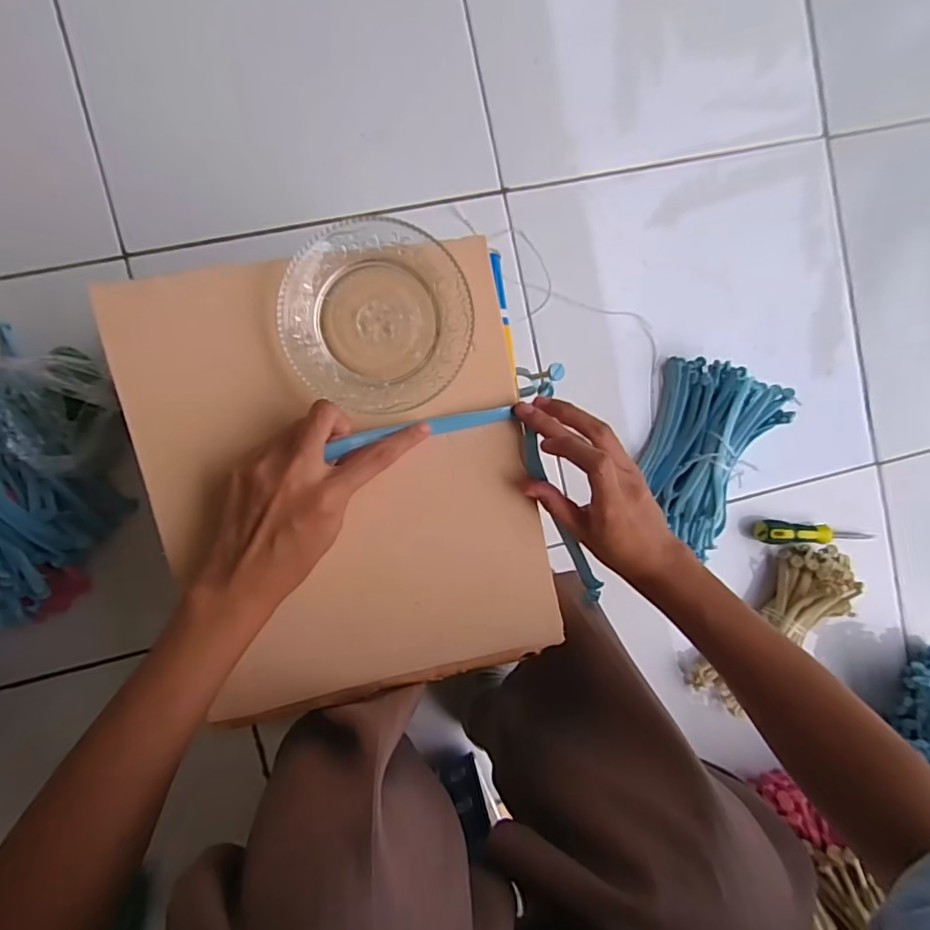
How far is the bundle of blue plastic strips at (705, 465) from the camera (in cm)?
62.3
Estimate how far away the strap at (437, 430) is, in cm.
38.2
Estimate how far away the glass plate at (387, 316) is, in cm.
34.1
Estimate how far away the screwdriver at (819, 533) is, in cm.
66.7
